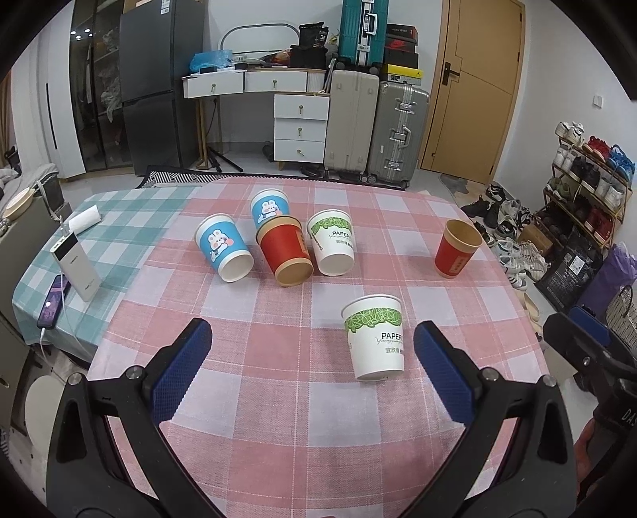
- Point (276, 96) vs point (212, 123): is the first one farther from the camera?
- No.
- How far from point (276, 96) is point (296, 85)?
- 0.15 meters.
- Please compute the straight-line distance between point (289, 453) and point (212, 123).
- 2.26 meters.
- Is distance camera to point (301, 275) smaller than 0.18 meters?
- No.
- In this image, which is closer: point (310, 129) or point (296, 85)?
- Point (296, 85).
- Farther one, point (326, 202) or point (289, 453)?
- Point (326, 202).
